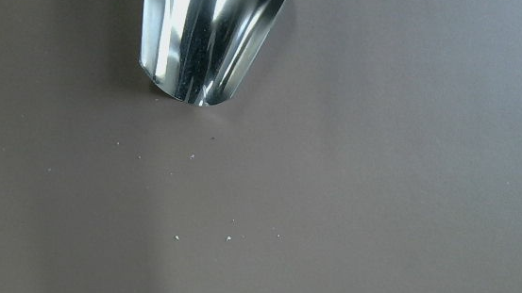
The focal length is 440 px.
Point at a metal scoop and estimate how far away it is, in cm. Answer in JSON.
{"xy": [211, 7], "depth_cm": 29.9}
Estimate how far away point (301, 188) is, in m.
0.333
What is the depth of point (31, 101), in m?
0.320
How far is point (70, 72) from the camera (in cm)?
32.0
